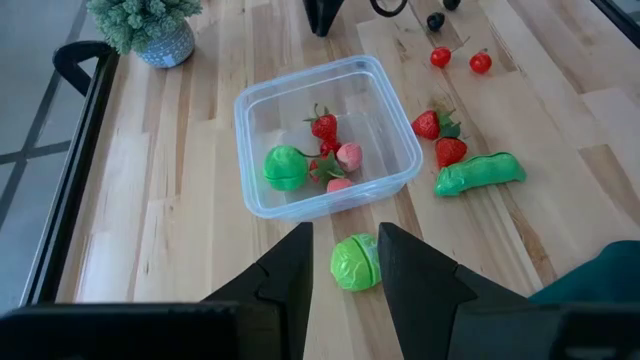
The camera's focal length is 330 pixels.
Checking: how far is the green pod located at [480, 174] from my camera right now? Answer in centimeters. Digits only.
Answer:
32.2
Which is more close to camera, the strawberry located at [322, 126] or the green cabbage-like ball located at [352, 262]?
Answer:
green cabbage-like ball
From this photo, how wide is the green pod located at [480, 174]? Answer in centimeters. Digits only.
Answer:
3.2
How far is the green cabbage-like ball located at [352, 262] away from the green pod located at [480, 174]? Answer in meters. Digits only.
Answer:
0.157
